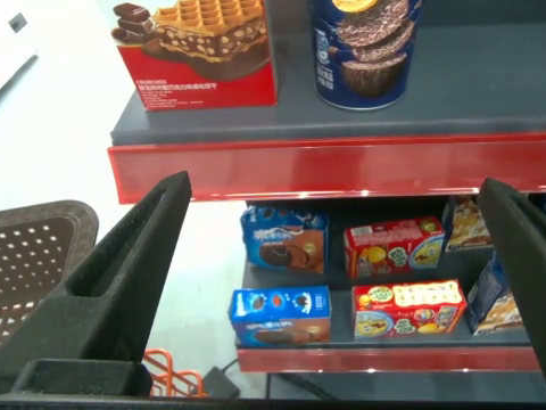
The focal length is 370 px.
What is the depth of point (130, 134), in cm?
23.5
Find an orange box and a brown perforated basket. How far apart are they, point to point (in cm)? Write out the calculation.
Orange box: pixel (399, 309), depth ~ 45.9 cm
Brown perforated basket: pixel (10, 249), depth ~ 27.0 cm
Difference in the image plane ~ 34.7 cm
Depth difference = 45.9 - 27.0 = 18.9 cm
Total distance = sqrt(difference in the image plane**2 + depth difference**2) = sqrt(34.7**2 + 18.9**2) = 39.5 cm
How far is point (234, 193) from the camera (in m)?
0.24
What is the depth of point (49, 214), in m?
0.26
